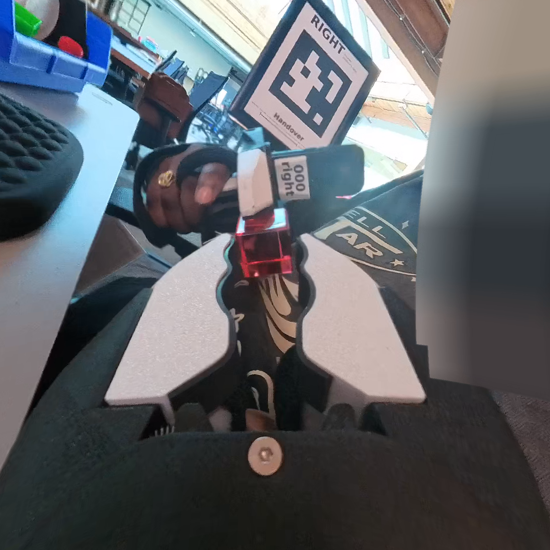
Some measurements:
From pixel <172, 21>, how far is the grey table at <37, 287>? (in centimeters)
635.3 cm
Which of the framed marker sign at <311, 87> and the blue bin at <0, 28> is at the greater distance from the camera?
The framed marker sign
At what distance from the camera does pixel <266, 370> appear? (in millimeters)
151 mm
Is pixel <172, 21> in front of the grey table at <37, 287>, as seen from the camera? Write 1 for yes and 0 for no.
0
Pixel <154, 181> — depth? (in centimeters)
22.9 cm
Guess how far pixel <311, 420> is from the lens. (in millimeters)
131 mm
